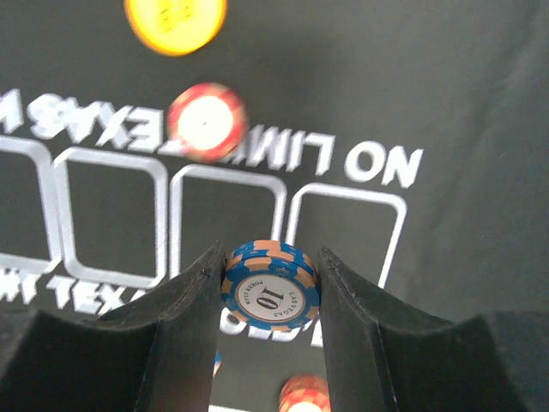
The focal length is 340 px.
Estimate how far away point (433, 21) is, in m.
0.175
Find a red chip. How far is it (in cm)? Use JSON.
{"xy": [207, 116], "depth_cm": 18.4}
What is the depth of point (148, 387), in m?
0.062
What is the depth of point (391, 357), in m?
0.056
